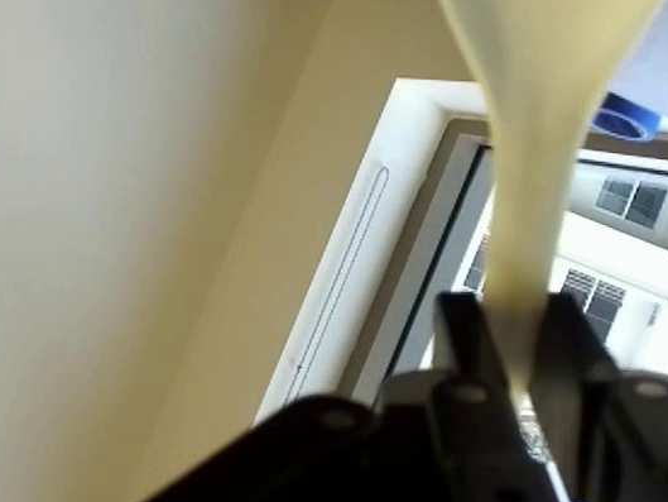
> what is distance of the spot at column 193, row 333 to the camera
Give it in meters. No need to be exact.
Roughly 1.72 meters.
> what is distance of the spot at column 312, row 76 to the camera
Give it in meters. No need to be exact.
Roughly 1.73 meters.
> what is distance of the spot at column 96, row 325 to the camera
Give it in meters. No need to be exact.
Roughly 1.63 meters.
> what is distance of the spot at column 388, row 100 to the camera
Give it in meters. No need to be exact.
Roughly 1.53 meters.
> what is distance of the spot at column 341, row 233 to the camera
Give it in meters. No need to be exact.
Roughly 1.49 meters.
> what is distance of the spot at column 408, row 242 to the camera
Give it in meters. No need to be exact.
Roughly 1.51 meters.
